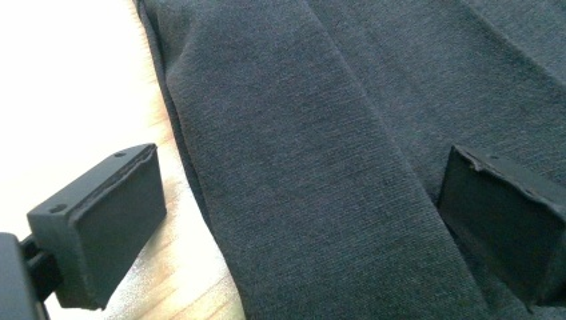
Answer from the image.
Of the pair the spot at 131,52 and the cloth located at 321,134, the one farther out is the spot at 131,52.
Of the pair the spot at 144,114 and the spot at 239,192, the one farther out is the spot at 144,114.
The camera's distance to the spot at 230,123 comes out to ninety-one millimetres.
